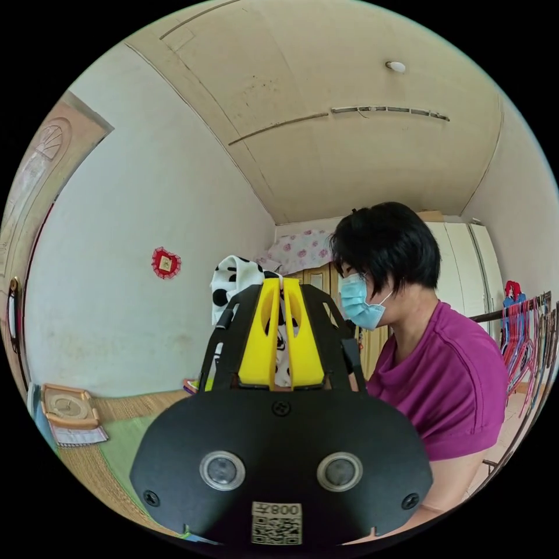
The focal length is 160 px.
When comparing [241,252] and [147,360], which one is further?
[241,252]

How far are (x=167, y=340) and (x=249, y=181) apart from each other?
237.9 centimetres

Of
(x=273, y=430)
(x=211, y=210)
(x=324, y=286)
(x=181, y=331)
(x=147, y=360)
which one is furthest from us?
(x=324, y=286)

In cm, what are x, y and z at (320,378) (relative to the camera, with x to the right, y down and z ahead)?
(1.7, 4.0, 6.1)

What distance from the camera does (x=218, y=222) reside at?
1.819 meters

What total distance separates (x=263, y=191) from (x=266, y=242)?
0.926 metres

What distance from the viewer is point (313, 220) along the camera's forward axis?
9.806 feet

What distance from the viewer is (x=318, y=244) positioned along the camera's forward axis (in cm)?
229.7

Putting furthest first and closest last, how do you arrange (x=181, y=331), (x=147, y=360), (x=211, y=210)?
(x=211, y=210), (x=181, y=331), (x=147, y=360)

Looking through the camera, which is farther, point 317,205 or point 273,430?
point 317,205

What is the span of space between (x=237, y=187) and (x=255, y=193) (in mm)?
437

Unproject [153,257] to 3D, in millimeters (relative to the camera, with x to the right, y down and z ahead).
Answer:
(-1076, -223, 1119)

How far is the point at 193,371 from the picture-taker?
144.1cm

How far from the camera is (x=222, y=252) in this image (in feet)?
6.318

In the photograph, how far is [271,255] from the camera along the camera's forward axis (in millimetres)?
2602

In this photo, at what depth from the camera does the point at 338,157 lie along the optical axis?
1643mm

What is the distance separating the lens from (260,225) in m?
2.727

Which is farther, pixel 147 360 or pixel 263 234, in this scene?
pixel 263 234

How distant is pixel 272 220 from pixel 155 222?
231.5cm

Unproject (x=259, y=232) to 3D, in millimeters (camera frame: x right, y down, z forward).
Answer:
(-363, -884, 2714)

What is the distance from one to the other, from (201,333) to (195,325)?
0.410 feet

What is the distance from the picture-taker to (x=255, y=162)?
1.866 m

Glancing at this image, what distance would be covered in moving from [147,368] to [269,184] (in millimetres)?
2738
